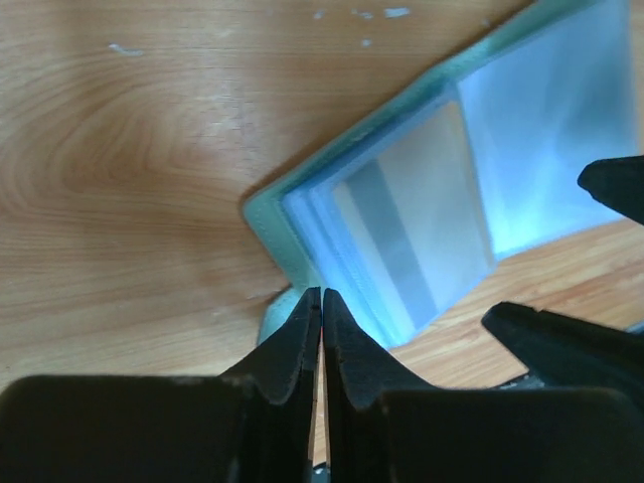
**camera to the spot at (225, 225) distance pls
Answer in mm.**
The camera is 138 millimeters from the spot at (225, 225).

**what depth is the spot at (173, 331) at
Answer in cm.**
The depth is 15 centimeters.

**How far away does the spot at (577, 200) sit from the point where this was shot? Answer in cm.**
Approximately 19 centimeters.

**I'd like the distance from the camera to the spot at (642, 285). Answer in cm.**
Roughly 32 centimeters from the viewpoint.

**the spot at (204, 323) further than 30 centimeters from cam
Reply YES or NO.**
NO

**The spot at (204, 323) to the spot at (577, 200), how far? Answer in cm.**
Around 16 centimeters.

